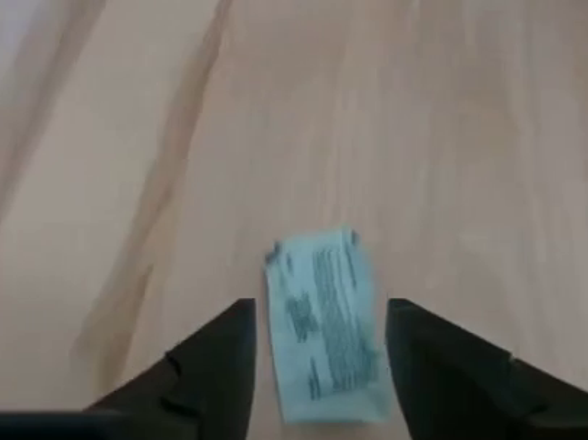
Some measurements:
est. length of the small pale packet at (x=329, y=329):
0.06 meters
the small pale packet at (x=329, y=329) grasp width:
0.03 meters
